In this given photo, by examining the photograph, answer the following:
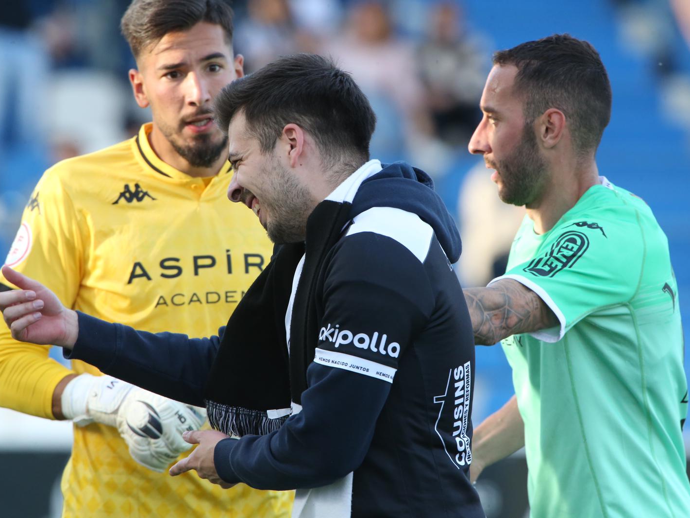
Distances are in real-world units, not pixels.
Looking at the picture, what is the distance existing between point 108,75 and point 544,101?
14.0 meters

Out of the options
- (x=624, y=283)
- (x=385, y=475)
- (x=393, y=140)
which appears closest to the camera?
(x=385, y=475)

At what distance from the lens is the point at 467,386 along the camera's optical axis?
4.24 meters

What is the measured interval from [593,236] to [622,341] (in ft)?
1.07

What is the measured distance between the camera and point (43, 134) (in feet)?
61.6

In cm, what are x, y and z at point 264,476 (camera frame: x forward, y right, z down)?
(403, -17, 47)

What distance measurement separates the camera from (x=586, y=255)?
5063 mm

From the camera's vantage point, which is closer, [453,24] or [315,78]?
[315,78]

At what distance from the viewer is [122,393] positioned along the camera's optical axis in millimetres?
5550

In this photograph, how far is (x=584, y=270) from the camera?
503 centimetres

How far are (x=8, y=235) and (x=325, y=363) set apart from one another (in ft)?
41.3

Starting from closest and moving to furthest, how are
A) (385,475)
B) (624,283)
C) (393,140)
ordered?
(385,475), (624,283), (393,140)

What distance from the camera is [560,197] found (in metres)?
5.65

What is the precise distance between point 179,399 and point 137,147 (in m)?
1.47

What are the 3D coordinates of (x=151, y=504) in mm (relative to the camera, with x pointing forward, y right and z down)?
(5776, -595, 753)

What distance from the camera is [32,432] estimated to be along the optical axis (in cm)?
1112

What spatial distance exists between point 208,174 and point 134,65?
14.0m

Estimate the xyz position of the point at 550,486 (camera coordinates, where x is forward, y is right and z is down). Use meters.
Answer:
(5.47, 0.60, 0.66)

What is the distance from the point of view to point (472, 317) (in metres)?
4.78

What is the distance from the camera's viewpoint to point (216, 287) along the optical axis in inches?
232

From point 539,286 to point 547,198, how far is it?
758 millimetres

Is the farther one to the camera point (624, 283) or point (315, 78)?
point (624, 283)

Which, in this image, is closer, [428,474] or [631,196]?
[428,474]
